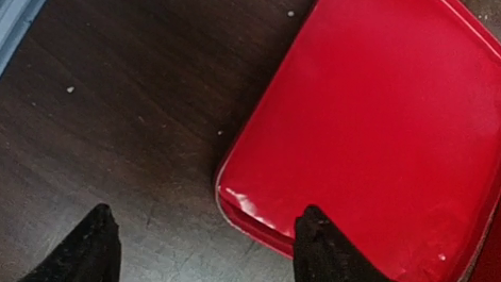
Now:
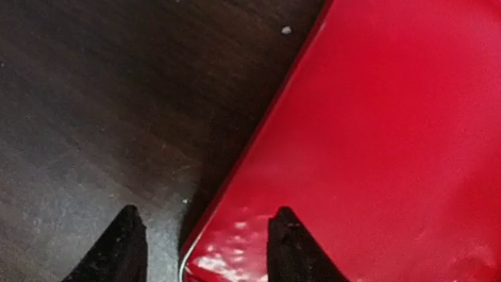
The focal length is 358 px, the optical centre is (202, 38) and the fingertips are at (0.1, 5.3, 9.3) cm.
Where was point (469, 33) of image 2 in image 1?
[423, 27]
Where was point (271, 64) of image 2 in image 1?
[281, 36]
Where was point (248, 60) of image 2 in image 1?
[265, 31]
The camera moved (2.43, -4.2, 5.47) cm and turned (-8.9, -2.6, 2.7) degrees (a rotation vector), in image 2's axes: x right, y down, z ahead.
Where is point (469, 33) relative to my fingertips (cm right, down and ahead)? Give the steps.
In image 1: (423, 27)
Lens distortion: significant, but it mostly cancels in the depth
With the camera's turn undone = (423, 27) rotated by (8.9, 2.6, -2.7) degrees = (449, -42)
Shift in y = -42 - 33 = -75 px
Pixels from centre = -42 - 38 = -80 px
Depth = (focal length × move down - pixels from centre × move ahead) / shift = (358 × (-4.2) - (-80) × 5.47) / (-75) = (-1503.6 - (-437.6)) / (-75) = -1066 / (-75) = 14.2 cm
Right of the camera ≈ 13.1 cm
Down from the camera ≈ -0.2 cm
Offset = (right, down, depth) - fingertips = (13.1, -0.2, 14.2) - (0.1, 5.3, 9.3) = (13.0, -5.5, 4.9) cm
Between the fingers? no
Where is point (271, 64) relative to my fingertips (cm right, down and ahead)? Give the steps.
In image 1: (281, 36)
Lens distortion: small
With the camera's turn undone = (281, 36) rotated by (8.9, 2.6, -2.7) degrees = (298, -25)
Shift in y = -25 - 64 = -89 px
Pixels from centre = -25 - 38 = -63 px
Depth = (focal length × move down - pixels from centre × move ahead) / shift = (358 × (-4.2) - (-63) × 5.47) / (-89) = (-1503.6 - (-344.61)) / (-89) = -1158.99 / (-89) = 13.0 cm
Right of the camera = (x - centre x) × depth / focal length = (271 - 202) × 13.0 / 358 = 2.5 cm
Down from the camera = (y - centre y) × depth / focal length = (64 - 38) × 13.0 / 358 = 0.9 cm
Offset = (right, down, depth) - fingertips = (2.5, 0.9, 13.0) - (0.1, 5.3, 9.3) = (2.4, -4.4, 3.7) cm
Between the fingers? no
